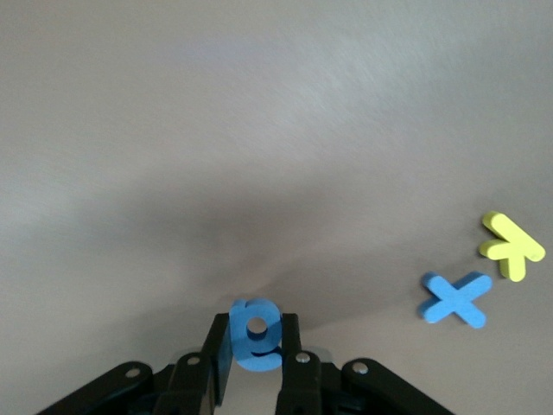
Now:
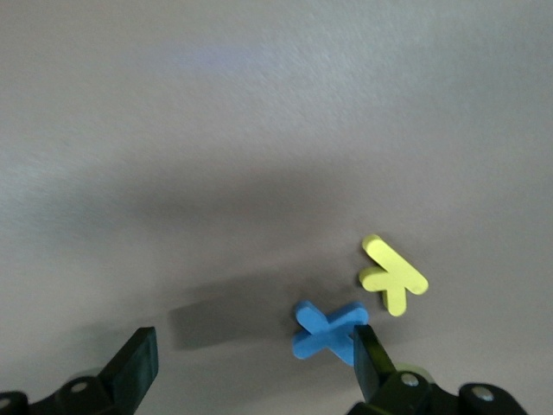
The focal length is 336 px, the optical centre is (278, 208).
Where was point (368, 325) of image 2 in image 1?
[492, 290]
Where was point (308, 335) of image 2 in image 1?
[439, 301]
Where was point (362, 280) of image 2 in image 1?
[485, 251]
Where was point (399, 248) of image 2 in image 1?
[515, 222]
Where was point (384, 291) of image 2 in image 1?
[505, 260]
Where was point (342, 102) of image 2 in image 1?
[466, 100]
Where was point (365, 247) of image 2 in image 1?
[487, 222]
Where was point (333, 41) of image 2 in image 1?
[458, 49]
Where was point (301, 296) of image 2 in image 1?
[429, 267]
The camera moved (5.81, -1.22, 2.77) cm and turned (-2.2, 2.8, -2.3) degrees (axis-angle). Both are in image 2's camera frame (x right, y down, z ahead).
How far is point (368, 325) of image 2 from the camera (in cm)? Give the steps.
Match in image 1: (492, 290)
Lens distortion: small
Corrected for the turn = (492, 290) rotated by (2.2, -2.8, 2.3) degrees = (465, 282)
Shift in x = 465 - 368 = 97 px
Pixels from centre = 465 - 278 = 187 px
Depth = (focal length · move right - pixels from centre · move ahead) / shift = (336 · 5.81 - 187 · 2.77) / 97 = (1952.16 - 517.99) / 97 = 1434.17 / 97 = 14.8 cm
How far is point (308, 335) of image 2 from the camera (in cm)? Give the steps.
Match in image 1: (439, 301)
Lens distortion: small
Corrected for the turn = (439, 301) rotated by (2.2, -2.8, 2.3) degrees = (414, 291)
Shift in x = 414 - 308 = 106 px
Pixels from centre = 414 - 278 = 136 px
Depth = (focal length · move right - pixels from centre · move ahead) / shift = (336 · 5.81 - 136 · 2.77) / 106 = (1952.16 - 376.72) / 106 = 1575.44 / 106 = 14.9 cm
